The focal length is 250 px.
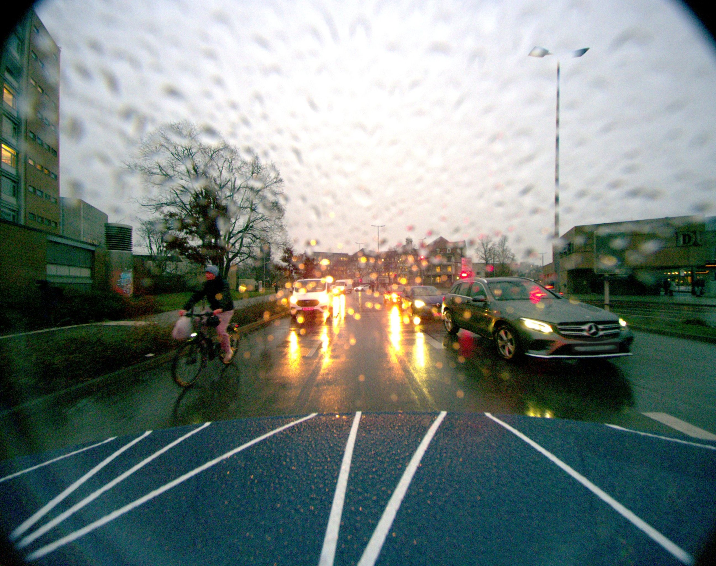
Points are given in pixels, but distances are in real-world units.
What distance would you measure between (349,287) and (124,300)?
112ft

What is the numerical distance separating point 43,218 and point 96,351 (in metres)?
51.4

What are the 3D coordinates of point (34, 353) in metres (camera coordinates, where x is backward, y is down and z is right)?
(-4.21, 1.13, -5.44)

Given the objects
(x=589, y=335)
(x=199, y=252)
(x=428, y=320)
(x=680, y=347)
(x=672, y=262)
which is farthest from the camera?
(x=672, y=262)

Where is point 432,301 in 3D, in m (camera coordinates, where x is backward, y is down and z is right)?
(-10.65, 0.66, 3.10)

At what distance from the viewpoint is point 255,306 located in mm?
13033

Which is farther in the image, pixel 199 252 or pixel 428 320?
pixel 428 320

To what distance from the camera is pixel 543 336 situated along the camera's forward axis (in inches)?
162

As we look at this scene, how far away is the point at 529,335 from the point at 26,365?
7.94 m

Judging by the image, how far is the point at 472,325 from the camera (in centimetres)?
602

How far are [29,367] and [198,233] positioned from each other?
4.70 m

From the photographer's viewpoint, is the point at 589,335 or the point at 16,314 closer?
the point at 589,335

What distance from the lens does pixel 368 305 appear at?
771 inches

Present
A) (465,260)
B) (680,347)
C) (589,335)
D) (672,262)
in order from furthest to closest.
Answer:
(465,260) → (672,262) → (680,347) → (589,335)

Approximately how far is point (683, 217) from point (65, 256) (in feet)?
173

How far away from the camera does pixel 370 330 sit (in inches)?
361

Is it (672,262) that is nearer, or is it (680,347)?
(680,347)

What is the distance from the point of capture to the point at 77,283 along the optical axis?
1986 centimetres

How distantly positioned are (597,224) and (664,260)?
6.30 meters

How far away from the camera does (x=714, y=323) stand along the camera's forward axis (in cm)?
950

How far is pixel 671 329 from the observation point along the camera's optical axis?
7.54 m

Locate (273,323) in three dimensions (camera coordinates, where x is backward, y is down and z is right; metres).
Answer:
(-11.81, 1.75, -4.04)

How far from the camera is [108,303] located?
10.7 metres
